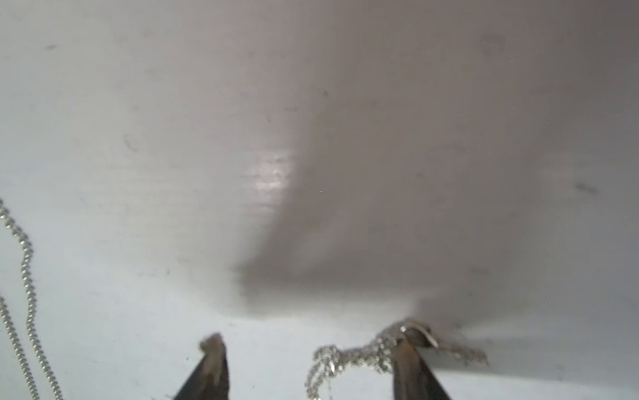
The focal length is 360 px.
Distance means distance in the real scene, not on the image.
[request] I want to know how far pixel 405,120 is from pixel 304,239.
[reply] 3.3 cm
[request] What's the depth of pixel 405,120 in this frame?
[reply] 5.9 cm
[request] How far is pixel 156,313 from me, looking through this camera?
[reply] 10.6 cm
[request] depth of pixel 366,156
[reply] 6.4 cm
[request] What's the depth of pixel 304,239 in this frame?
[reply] 7.8 cm
